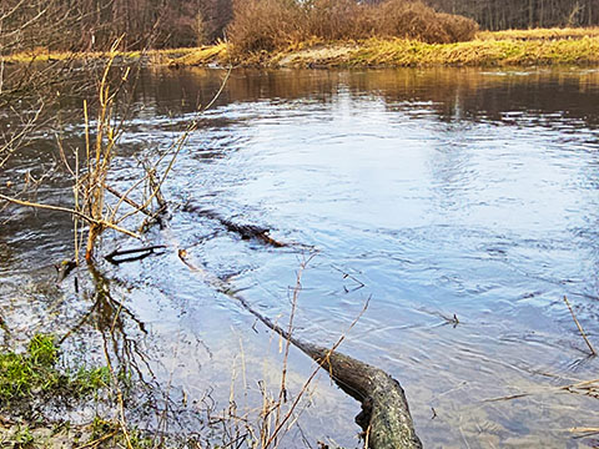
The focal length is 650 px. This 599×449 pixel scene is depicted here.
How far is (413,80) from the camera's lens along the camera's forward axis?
2285cm

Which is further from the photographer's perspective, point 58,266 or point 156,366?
point 58,266

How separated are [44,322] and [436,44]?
28595mm

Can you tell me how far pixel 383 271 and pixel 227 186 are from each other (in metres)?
3.56

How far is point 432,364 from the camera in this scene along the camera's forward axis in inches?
159

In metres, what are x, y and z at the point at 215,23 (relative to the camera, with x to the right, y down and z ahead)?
(-5.74, -13.48, 42.90)

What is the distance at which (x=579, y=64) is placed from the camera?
25.4m

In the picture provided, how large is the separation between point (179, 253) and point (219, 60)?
28961mm

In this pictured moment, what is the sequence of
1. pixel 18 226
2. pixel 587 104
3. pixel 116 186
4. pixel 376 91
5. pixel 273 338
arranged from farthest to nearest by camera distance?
pixel 376 91 → pixel 587 104 → pixel 116 186 → pixel 18 226 → pixel 273 338

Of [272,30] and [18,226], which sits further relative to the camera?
[272,30]

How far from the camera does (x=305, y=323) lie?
4.58 m

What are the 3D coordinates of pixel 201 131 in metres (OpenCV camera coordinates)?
(-2.02, -1.89, 13.02)

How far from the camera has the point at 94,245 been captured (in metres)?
5.81

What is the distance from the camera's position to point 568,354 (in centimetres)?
416

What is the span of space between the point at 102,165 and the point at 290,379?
2847 millimetres

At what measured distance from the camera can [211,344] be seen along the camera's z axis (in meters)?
4.26

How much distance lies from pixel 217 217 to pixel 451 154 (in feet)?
14.9

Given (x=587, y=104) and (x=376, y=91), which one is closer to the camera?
(x=587, y=104)

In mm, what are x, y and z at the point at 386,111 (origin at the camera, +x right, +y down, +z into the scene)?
(1940, -2625, 15261)

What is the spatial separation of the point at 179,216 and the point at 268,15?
2610cm

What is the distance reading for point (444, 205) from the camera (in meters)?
7.47

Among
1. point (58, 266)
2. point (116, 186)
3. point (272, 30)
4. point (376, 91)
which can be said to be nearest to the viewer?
point (58, 266)

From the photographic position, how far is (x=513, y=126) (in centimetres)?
1244
